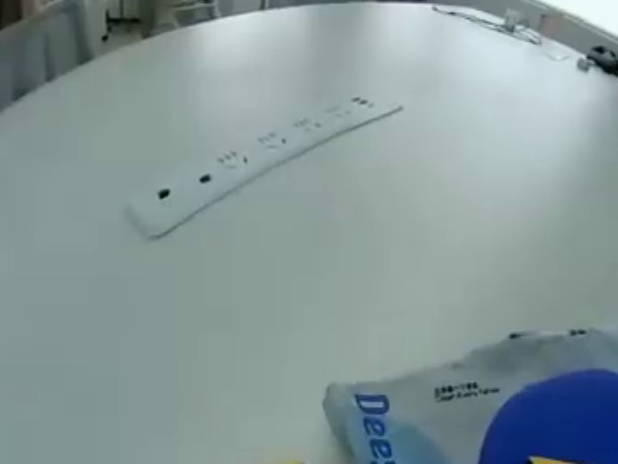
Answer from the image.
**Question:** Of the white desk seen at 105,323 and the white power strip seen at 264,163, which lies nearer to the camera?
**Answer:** white desk

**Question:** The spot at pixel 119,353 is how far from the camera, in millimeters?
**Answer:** 174

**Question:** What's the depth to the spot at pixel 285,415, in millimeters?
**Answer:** 152

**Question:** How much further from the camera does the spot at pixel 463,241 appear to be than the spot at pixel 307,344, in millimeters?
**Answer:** 57

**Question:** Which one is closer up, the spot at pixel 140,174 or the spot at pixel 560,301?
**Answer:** spot at pixel 560,301

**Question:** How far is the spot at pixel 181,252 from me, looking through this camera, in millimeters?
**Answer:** 225

